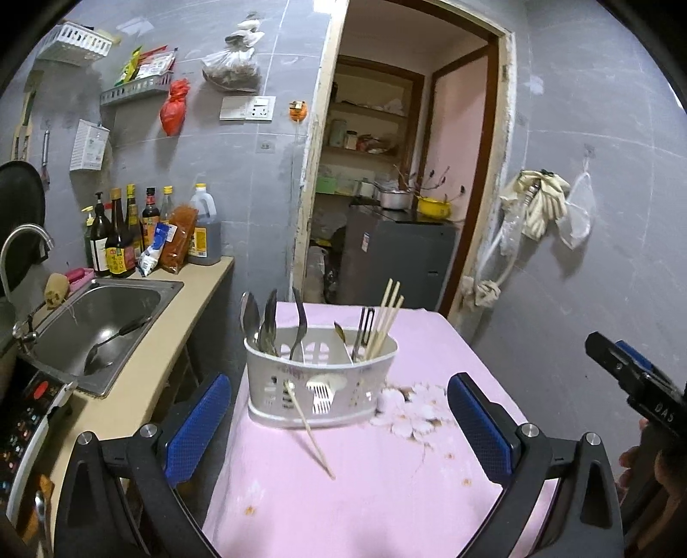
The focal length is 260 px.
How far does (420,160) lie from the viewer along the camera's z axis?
1813 mm

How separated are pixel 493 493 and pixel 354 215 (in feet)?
5.026

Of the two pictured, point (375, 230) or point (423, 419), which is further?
point (375, 230)

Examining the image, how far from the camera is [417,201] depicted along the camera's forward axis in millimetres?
1470

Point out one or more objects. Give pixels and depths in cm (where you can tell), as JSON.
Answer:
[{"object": "spoons", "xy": [249, 313], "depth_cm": 27.8}, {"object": "bottle", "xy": [117, 240], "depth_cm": 54.6}, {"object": "induction cooker", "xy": [25, 429]}]

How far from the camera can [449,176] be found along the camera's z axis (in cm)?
143.7

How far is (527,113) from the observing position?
0.680 m

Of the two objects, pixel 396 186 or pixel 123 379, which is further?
pixel 396 186

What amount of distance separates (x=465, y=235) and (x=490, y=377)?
75.6cm

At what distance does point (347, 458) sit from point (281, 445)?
88 mm

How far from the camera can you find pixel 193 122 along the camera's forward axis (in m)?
0.611

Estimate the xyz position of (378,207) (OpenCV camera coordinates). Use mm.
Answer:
(250, -594, 1635)

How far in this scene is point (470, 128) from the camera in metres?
1.157

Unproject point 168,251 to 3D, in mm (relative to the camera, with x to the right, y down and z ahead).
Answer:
(-506, -142, 658)

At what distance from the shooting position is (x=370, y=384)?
32.4cm

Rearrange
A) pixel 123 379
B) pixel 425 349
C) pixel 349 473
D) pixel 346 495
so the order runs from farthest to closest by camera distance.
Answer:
pixel 425 349
pixel 123 379
pixel 349 473
pixel 346 495

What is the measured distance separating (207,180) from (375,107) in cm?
166.6

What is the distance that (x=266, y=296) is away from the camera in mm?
938
